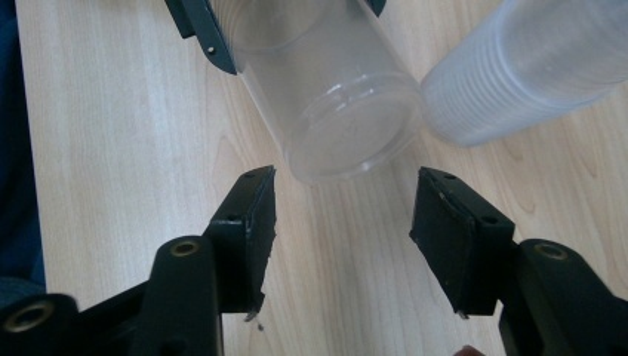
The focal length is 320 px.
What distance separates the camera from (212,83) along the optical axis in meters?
0.23

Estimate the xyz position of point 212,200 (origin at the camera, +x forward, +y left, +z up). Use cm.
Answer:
(22.3, 6.9, -1.5)

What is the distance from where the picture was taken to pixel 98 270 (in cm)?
21.1

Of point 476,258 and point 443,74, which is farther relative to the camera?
point 443,74

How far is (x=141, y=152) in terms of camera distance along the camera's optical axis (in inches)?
8.73

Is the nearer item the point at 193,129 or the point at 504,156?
the point at 193,129

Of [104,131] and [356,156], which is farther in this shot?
[104,131]

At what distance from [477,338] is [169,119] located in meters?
0.27

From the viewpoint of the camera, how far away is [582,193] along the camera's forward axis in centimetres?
25.7

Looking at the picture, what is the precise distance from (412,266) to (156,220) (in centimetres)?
18.4

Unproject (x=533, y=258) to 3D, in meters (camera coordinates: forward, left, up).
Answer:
(0.066, -0.046, -0.016)

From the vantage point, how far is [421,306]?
23.2cm

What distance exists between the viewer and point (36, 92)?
21.9cm

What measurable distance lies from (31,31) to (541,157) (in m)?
0.39

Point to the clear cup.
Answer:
[333, 104]

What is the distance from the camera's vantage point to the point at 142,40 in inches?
9.10

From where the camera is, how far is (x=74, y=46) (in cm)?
22.5

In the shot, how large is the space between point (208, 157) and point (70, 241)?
0.10 meters
